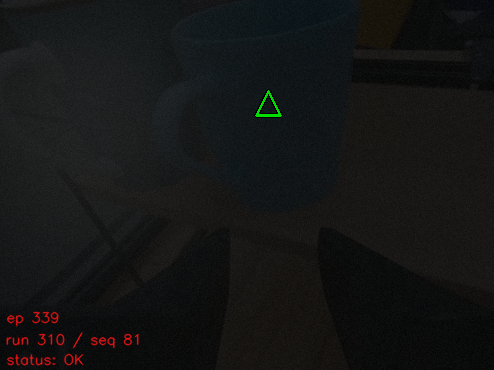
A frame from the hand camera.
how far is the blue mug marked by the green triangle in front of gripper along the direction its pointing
2.0 inches
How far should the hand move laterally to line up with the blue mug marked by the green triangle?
0.1 inches to the left
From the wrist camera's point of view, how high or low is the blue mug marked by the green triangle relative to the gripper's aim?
1.6 inches up
